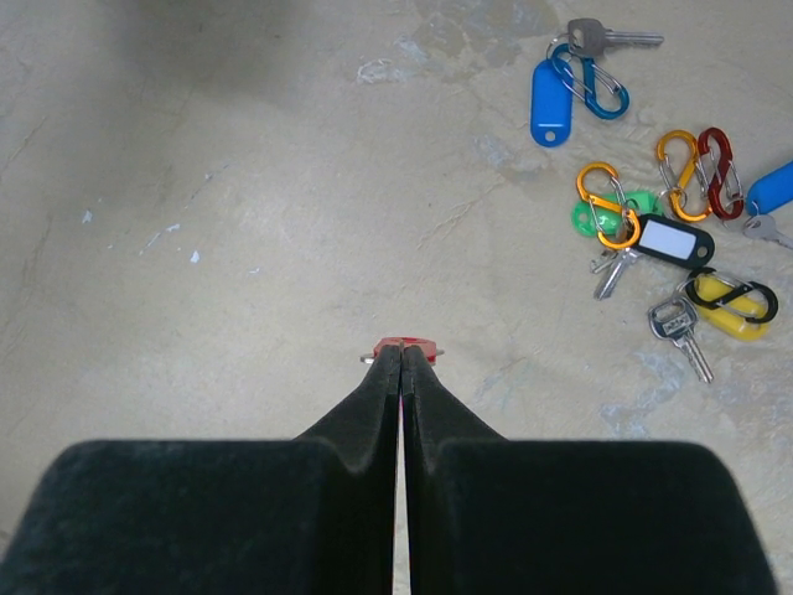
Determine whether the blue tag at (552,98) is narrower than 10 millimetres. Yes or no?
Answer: No
